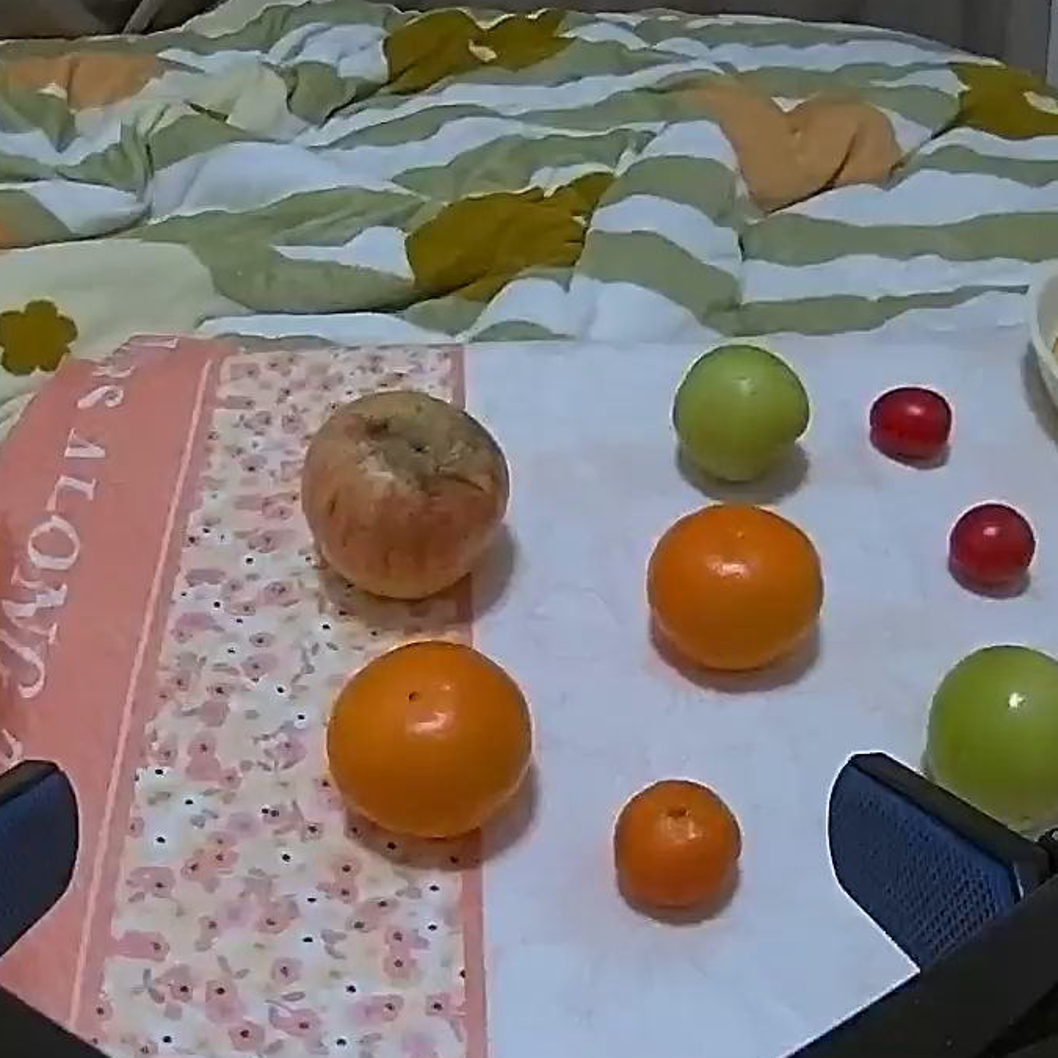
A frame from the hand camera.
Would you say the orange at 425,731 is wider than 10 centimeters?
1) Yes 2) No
2

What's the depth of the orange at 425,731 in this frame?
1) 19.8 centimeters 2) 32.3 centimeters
2

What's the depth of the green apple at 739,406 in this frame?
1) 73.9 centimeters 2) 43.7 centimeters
2

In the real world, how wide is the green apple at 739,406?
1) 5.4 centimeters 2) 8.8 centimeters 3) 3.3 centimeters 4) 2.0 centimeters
1

